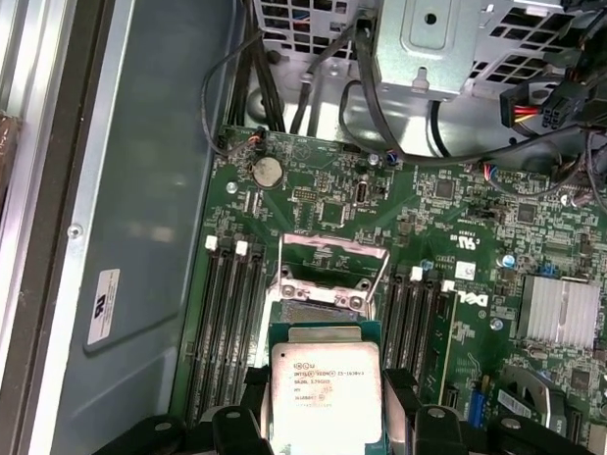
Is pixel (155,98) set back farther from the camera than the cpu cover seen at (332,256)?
no
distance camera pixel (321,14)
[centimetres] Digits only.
23.4
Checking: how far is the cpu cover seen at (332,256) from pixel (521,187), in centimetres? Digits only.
13.9
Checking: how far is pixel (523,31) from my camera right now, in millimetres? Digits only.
218
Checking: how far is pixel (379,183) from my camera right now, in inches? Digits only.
10.7
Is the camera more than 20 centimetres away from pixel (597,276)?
yes
